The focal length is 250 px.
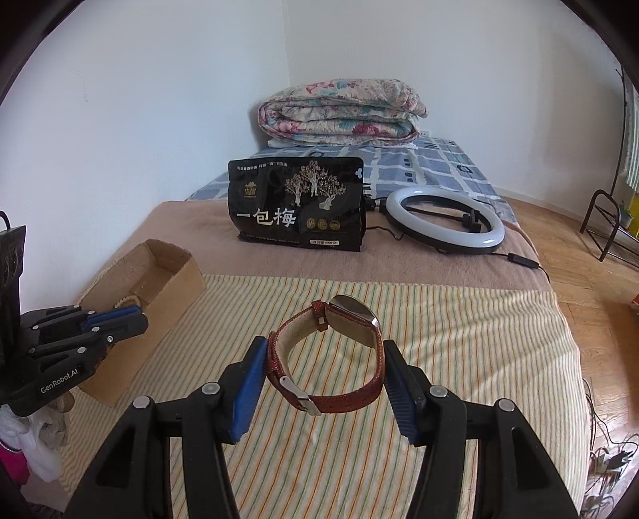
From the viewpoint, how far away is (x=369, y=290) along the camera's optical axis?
0.321 metres

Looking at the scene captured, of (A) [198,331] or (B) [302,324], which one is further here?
(A) [198,331]

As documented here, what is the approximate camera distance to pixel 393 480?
0.509 feet

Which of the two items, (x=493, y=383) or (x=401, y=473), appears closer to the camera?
(x=401, y=473)

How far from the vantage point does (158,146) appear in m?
0.547

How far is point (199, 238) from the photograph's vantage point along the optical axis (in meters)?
0.468

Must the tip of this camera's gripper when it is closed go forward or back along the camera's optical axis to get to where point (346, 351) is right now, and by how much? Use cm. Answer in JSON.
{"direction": "forward", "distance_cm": 13.1}

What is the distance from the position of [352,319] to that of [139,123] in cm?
77.6

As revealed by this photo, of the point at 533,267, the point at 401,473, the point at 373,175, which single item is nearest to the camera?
the point at 401,473

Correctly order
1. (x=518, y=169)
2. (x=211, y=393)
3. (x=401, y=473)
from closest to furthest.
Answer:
(x=211, y=393), (x=401, y=473), (x=518, y=169)

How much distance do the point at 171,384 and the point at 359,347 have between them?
229 mm

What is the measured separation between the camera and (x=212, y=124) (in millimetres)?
739

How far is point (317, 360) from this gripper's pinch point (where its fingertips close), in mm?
137

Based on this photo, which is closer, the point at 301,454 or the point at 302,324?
the point at 302,324

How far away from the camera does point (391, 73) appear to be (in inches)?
39.28

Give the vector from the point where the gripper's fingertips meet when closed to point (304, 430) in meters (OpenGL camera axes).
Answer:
(-0.018, -0.108, -0.071)

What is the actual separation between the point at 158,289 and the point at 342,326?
0.362m

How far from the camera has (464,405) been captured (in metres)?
0.060

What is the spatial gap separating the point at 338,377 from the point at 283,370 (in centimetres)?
15.2

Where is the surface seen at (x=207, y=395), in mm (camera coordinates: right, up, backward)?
(-37, -38, -67)

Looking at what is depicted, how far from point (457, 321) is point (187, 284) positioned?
363mm

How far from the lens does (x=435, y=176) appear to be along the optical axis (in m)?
0.669

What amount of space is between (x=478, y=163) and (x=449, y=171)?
804 millimetres

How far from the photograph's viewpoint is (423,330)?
265 mm

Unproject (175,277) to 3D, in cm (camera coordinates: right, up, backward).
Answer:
(-19.3, 0.1, -28.6)

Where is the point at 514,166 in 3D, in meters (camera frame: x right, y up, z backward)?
(1.253, 0.724, -1.098)

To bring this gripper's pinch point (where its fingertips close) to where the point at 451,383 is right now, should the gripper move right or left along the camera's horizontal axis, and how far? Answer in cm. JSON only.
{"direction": "right", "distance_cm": 13.5}
